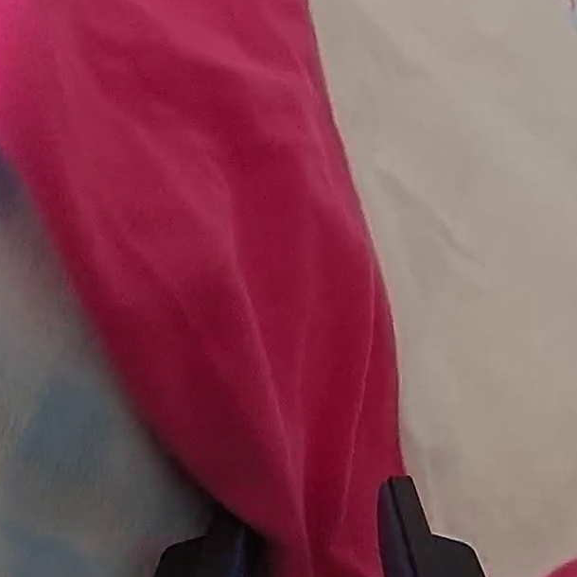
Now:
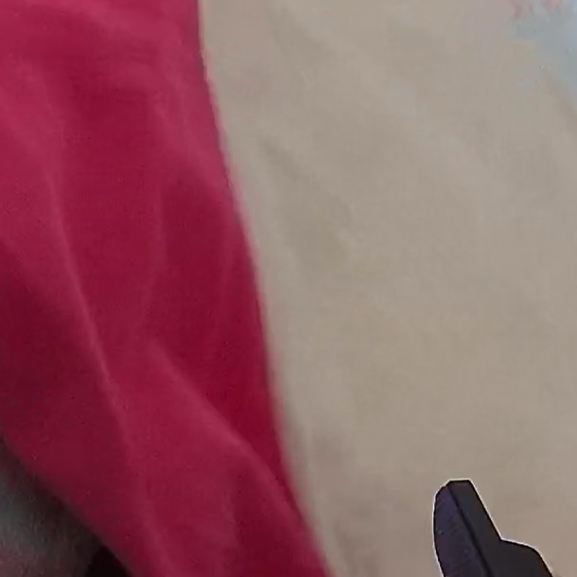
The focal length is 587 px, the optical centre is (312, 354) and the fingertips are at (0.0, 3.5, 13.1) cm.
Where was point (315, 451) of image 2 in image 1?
[434, 462]
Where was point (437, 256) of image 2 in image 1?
[522, 268]
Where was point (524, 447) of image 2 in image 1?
out of view
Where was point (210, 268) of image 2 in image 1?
[352, 307]
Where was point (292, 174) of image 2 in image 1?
[407, 200]
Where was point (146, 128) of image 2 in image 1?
[295, 182]
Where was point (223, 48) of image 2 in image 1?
[327, 76]
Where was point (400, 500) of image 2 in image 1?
[505, 503]
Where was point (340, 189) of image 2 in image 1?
[440, 210]
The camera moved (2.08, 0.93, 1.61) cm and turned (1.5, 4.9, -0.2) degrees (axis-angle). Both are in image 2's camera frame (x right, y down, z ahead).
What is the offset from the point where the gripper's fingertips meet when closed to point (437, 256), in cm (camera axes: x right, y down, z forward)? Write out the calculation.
Same point in image 1: (522, 268)
Lens distortion: too large to triangulate
Depth ~ 23.4 cm
Right of the camera = (x - centre x) * depth / focal length = (437 - 312) * 23.4 / 587 = 5.0 cm
Down from the camera = (y - centre y) * depth / focal length = (256 - 354) * 23.4 / 587 = -3.9 cm
From the fingertips = (right, down, depth) - fingertips = (5.0, -3.9, 23.4) - (0.0, 3.5, 13.1) = (5.0, -7.4, 10.3) cm
Between the fingers? no
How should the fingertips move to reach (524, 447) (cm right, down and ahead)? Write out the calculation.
Same point in image 1: out of view, so can't triangulate
Depth ~ 23.9 cm
Right of the camera ~ 9.1 cm
Down from the camera ~ 4.0 cm
From the fingertips = (right, down, depth) - fingertips = (9.1, 4.0, 23.9) - (0.0, 3.5, 13.1) = (9.1, 0.5, 10.8) cm
Between the fingers? no
